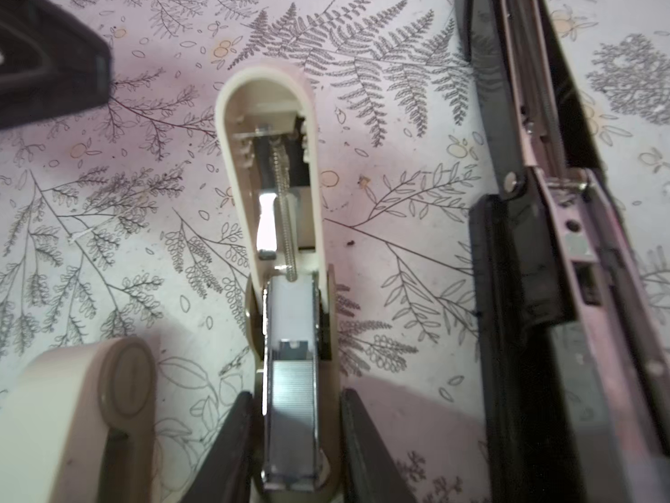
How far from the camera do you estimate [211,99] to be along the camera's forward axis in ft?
0.50

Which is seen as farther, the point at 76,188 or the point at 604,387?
the point at 76,188

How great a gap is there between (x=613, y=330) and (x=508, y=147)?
0.06m

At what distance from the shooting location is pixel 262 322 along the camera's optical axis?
0.09m

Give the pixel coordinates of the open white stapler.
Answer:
(269,127)

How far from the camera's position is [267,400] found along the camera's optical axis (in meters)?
0.08

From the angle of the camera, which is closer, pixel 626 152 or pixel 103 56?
pixel 103 56

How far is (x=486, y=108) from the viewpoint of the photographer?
0.438 ft

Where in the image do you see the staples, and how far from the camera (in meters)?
[289,385], 0.086 meters

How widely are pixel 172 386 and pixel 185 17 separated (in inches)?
8.05

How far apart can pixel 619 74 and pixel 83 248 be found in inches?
9.88

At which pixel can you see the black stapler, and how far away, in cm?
(551, 253), 8.9 cm

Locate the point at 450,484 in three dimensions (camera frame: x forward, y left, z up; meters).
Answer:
(0.095, -0.032, -0.062)

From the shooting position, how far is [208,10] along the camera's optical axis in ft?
0.59

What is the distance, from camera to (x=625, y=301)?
3.40 inches

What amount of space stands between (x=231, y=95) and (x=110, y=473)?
105 millimetres

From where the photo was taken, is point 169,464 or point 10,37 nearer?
point 10,37

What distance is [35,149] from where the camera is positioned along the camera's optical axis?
14.5 cm

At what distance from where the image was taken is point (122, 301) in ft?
0.38

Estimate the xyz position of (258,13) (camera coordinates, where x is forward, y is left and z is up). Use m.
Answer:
(0.177, 0.048, 0.138)
